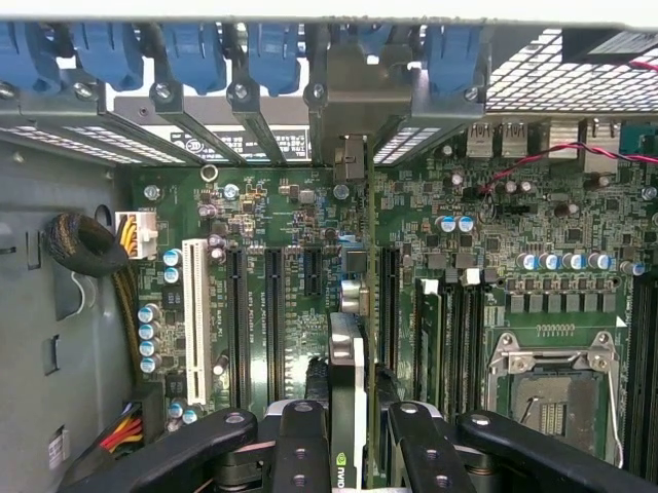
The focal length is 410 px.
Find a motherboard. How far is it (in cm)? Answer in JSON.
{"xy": [501, 312], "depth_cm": 22.4}
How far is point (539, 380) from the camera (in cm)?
22.6
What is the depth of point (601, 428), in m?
0.231
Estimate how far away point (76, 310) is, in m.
0.173
